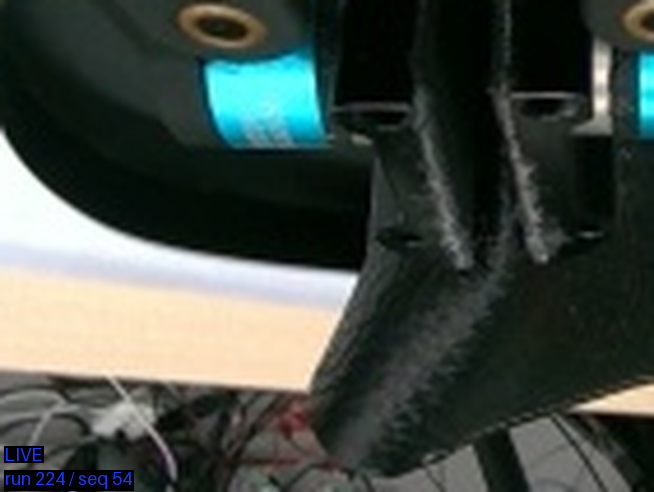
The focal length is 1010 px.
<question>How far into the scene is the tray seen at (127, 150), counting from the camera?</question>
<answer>about 0.320 m</answer>
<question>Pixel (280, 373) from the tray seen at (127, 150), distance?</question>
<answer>about 0.162 m</answer>
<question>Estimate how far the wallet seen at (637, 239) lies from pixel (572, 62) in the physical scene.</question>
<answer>about 0.048 m</answer>
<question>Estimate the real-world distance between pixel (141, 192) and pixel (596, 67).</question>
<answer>about 0.246 m</answer>
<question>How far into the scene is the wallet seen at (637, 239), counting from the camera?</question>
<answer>about 0.124 m</answer>
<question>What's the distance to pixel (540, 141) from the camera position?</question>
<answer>about 0.092 m</answer>
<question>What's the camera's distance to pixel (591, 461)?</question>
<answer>about 2.007 m</answer>
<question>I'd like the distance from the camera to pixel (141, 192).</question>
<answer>about 0.320 m</answer>
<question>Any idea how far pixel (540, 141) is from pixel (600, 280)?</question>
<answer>about 0.041 m</answer>
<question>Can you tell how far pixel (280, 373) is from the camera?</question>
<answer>about 0.454 m</answer>
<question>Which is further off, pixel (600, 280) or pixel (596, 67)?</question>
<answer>pixel (600, 280)</answer>
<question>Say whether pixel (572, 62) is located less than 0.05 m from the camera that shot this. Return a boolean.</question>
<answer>false</answer>
